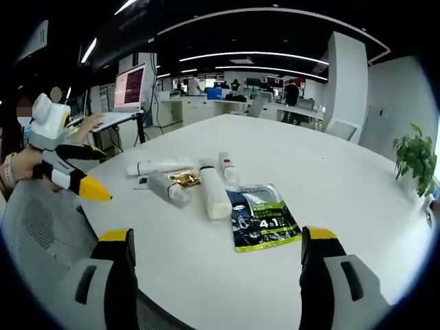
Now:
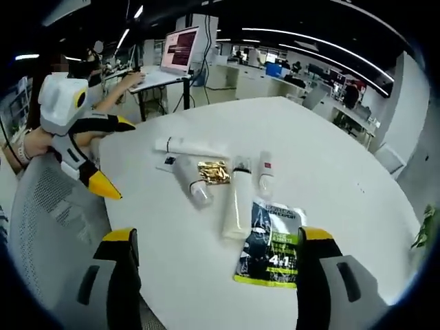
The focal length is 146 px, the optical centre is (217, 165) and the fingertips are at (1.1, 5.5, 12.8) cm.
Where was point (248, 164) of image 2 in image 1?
[210, 162]
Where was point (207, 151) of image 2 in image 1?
[174, 165]
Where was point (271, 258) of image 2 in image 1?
[260, 223]
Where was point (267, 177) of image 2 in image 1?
[229, 169]
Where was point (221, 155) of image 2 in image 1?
[186, 166]
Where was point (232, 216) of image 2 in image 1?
[211, 197]
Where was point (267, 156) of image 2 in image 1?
[225, 155]
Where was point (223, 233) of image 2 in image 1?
[209, 214]
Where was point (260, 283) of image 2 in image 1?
[260, 247]
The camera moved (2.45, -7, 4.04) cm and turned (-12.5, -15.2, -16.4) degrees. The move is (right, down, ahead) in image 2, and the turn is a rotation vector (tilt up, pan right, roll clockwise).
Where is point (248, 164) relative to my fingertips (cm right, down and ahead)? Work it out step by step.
In image 1: (210, 162)
Lens distortion: small
With the camera's turn undone = (210, 162) rotated by (12.5, 15.2, 16.4) degrees = (255, 133)
Parallax in y = 133 - 164 = -31 px
Pixels from centre = 133 - 165 = -32 px
Depth = (focal length · move down - pixels from centre · move ahead) / parallax = (146 · (-7) - (-32) · 4.04) / (-31) = (-1022 - (-129.28)) / (-31) = -892.72 / (-31) = 28.8 cm
Right of the camera = (x - centre x) · depth / focal length = (248 - 217) · 28.8 / 146 = 6.1 cm
Down from the camera = (y - centre y) · depth / focal length = (164 - 165) · 28.8 / 146 = -0.2 cm
From the fingertips = (right, down, depth) - fingertips = (6.1, -0.2, 28.8) - (1.1, 5.5, 12.8) = (5.0, -5.7, 16.0) cm
Would the fingertips close on that exact spot? no
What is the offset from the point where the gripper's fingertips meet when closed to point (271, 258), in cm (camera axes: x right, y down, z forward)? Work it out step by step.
In image 1: (260, 223)
Lens distortion: too large to triangulate
Estimated depth ≈ 18.5 cm
Right of the camera ≈ 8.4 cm
Down from the camera ≈ 14.7 cm
From the fingertips = (right, down, depth) - fingertips = (8.4, 14.7, 18.5) - (1.1, 5.5, 12.8) = (7.3, 9.2, 5.7) cm
Would the fingertips close on that exact spot? no
